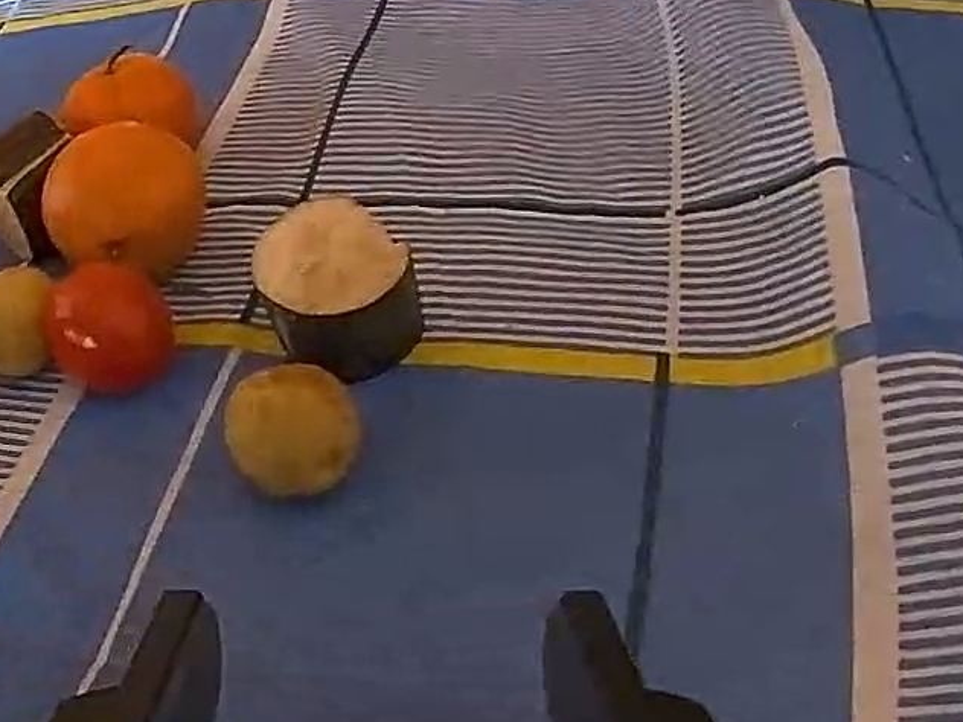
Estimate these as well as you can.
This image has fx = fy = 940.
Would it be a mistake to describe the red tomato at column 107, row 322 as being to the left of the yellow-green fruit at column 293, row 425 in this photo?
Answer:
no
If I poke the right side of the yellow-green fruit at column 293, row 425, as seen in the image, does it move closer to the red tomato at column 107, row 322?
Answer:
yes
